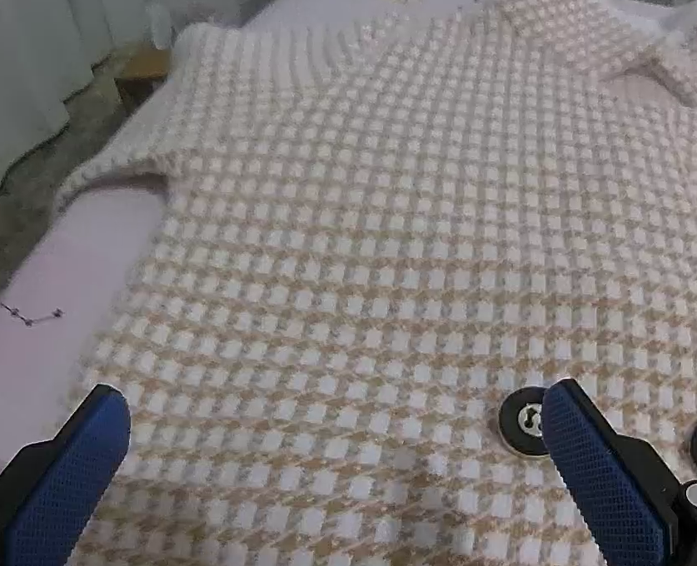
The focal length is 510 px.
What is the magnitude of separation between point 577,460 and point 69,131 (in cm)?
138.6

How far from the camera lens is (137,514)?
5.70 inches

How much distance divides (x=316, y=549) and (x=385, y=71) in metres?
0.254

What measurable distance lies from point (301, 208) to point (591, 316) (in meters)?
0.129

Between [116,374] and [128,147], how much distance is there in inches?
5.43

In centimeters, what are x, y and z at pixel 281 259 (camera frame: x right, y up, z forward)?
(-2.7, 1.0, 20.8)

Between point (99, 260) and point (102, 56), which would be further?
point (102, 56)

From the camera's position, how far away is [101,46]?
1186mm

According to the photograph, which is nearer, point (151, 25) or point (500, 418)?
point (500, 418)

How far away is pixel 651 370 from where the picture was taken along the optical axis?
0.161 metres

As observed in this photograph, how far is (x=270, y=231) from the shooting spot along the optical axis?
216 mm

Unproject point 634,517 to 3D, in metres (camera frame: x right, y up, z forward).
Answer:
(0.047, -0.039, 0.068)

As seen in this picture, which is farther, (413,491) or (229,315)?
(229,315)

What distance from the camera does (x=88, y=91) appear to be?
1.248m

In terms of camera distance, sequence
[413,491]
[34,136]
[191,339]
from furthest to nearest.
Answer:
[34,136], [191,339], [413,491]

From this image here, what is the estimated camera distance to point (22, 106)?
3.260ft

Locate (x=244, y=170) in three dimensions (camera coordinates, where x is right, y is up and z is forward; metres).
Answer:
(-0.049, 0.053, 0.235)

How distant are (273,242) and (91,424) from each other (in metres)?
0.134

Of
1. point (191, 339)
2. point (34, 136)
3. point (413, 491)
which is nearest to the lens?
point (413, 491)

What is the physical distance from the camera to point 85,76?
118.6 cm

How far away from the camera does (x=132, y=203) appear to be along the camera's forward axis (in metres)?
0.250

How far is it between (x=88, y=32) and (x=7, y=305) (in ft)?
4.138

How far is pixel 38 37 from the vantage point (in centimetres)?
98.6
